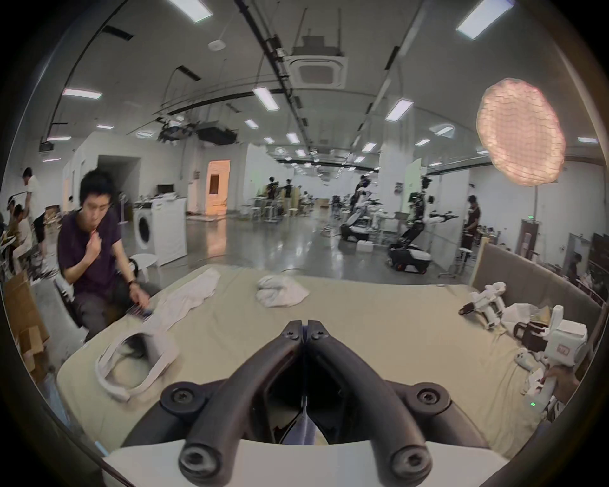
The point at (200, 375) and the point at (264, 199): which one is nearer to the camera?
point at (200, 375)
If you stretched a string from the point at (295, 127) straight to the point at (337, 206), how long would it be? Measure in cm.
369
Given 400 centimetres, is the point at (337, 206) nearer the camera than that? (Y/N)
N.
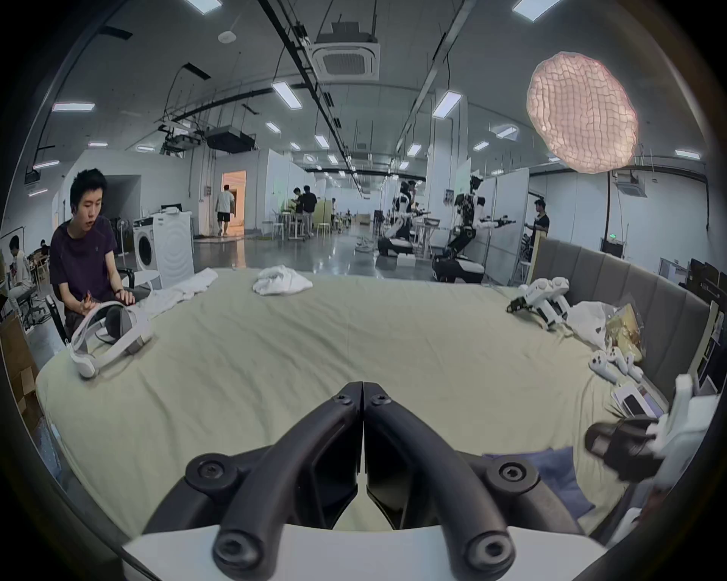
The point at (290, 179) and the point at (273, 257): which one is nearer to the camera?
point at (273, 257)
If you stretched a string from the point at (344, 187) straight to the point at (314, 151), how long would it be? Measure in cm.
183
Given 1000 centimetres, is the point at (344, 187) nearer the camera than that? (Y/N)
Y.
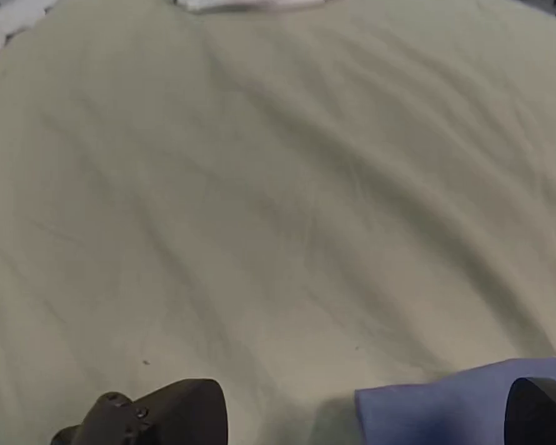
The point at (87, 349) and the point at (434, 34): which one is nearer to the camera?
point at (87, 349)
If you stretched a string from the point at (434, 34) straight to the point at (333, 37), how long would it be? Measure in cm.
12
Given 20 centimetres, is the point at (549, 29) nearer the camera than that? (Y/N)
N.
